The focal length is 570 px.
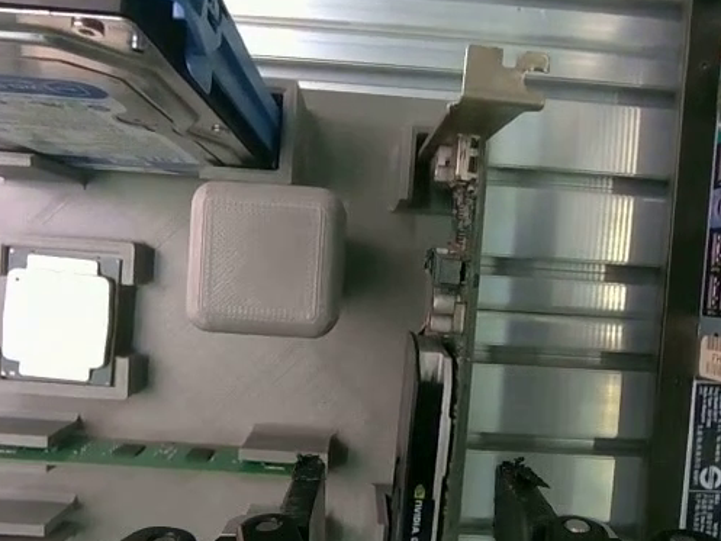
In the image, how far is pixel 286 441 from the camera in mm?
238

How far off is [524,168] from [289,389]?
143mm

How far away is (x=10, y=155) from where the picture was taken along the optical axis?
8.39 inches

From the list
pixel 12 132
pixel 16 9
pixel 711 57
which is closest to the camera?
pixel 16 9

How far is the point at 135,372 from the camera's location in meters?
0.241

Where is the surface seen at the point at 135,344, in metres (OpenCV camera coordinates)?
(-0.097, 0.032, 0.249)

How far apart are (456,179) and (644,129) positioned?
131 millimetres

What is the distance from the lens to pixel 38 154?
21.7 cm

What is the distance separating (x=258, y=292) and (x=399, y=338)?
14.8cm

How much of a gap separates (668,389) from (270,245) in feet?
0.673

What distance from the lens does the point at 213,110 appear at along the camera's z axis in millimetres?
151

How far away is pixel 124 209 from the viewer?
0.249 m

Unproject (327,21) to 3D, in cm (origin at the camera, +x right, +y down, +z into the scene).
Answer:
(-1.4, -10.9, 25.7)

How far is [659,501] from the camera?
0.782ft

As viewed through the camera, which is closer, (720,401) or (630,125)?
(720,401)

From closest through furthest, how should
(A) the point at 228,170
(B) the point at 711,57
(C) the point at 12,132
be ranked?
(C) the point at 12,132 < (A) the point at 228,170 < (B) the point at 711,57

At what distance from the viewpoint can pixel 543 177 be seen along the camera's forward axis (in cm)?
25.5

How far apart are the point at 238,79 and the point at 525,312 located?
16.2cm

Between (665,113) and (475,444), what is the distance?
0.565 ft

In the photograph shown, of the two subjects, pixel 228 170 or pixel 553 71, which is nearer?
pixel 228 170

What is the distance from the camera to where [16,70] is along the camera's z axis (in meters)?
0.125

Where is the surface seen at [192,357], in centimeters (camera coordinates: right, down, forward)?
(-7.3, 3.8, 24.9)

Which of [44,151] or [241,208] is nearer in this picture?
[241,208]
